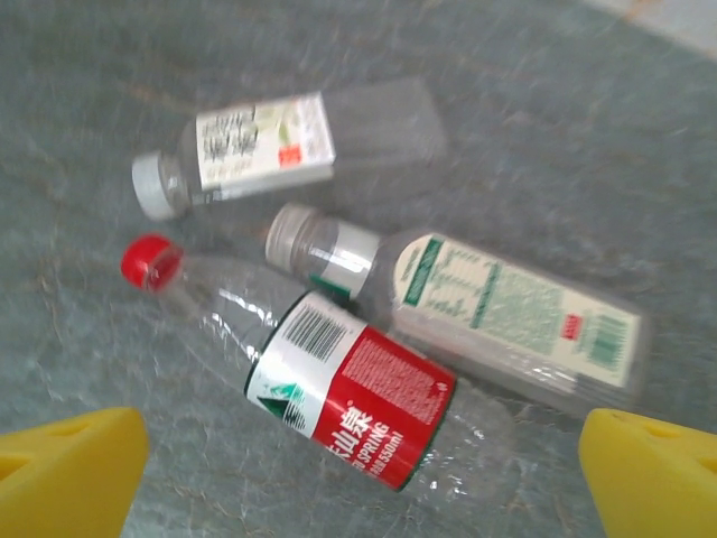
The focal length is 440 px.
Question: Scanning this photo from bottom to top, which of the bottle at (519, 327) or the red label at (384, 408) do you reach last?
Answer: the bottle

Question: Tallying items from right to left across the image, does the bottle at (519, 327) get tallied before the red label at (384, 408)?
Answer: yes

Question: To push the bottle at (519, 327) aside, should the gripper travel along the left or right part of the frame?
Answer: right

